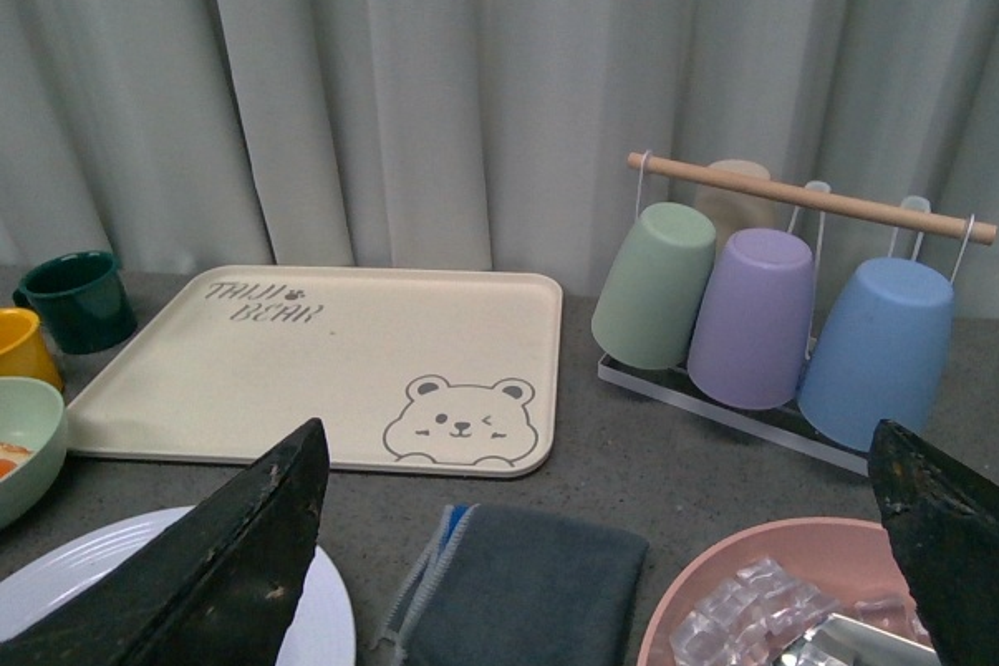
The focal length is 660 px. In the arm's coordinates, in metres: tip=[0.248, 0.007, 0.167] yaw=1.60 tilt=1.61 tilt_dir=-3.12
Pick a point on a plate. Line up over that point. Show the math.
Plate: pixel (318, 648)
Spot straight below the gripper: below the picture
Offset right in the picture ≈ -0.128 m
Offset up in the picture ≈ 0.139 m
Picture right, in the arm's axes = (cos(yaw), sin(yaw)) = (cos(1.60), sin(1.60)) = (-0.029, 1.000)
Picture up, in the arm's axes = (-sin(yaw), cos(yaw)) = (-1.000, -0.029)
Move = offset right · picture right + offset up · picture up = -0.128 · (-0.029, 1.000) + 0.139 · (-1.000, -0.029) = (-0.135, -0.132) m
New position = tip + move = (0.248, 0.007) + (-0.135, -0.132) = (0.113, -0.125) m
Length of the move = √((-0.135)² + (-0.132)²) = 0.189 m
Lined up already (within 0.02 m)? 0.189 ≥ 0.02, so no
